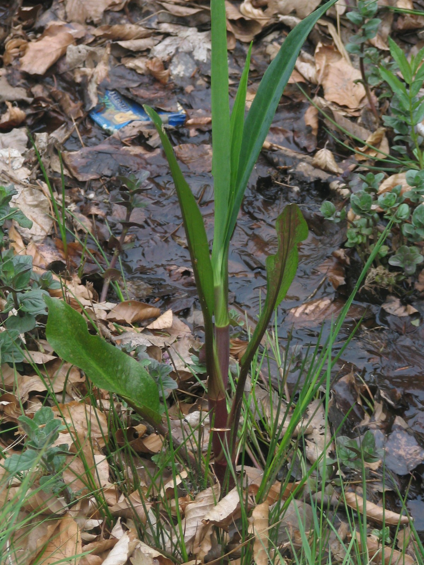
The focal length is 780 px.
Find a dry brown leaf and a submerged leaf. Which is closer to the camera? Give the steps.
Dry brown leaf: at (321, 311), depth ≈ 65.0 cm
Submerged leaf: at (100, 358), depth ≈ 46.0 cm
Depths: 46.0 < 65.0
Closer to the camera: submerged leaf
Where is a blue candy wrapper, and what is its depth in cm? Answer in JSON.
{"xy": [127, 113], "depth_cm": 83.4}
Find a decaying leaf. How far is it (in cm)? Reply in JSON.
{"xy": [339, 78], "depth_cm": 85.1}
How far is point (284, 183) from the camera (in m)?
0.761
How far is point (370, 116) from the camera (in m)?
0.812
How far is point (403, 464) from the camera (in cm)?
55.2
